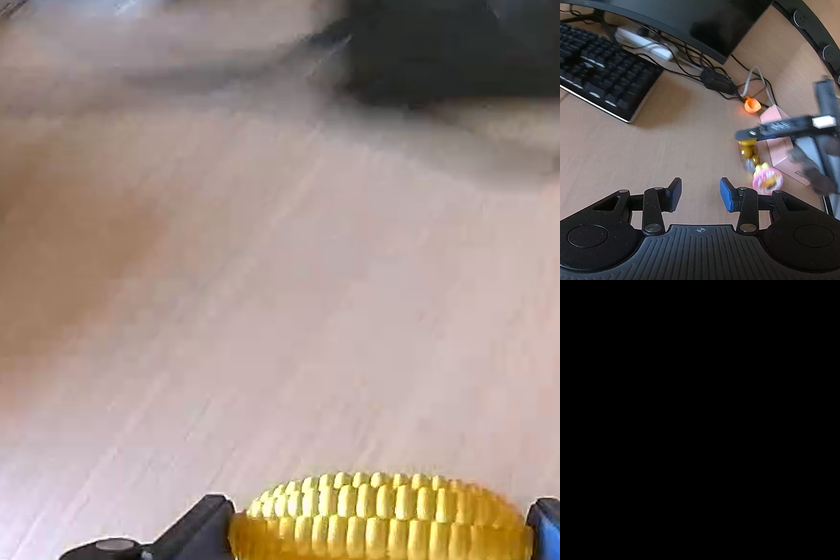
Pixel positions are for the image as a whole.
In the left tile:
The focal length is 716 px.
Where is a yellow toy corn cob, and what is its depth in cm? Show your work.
Pixel: (380, 543)
Opposite edges: (229, 538), (531, 552)
Size in the image = sqrt((531 - 229)^2 + (552 - 538)^2) = 302 px
True size ≈ 5.3 cm
Depth = focal length * true size / size in the image = 716 * 5.3 / 302 = 12.6 cm
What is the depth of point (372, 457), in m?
0.19
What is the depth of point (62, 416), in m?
0.21
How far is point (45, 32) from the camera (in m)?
0.30
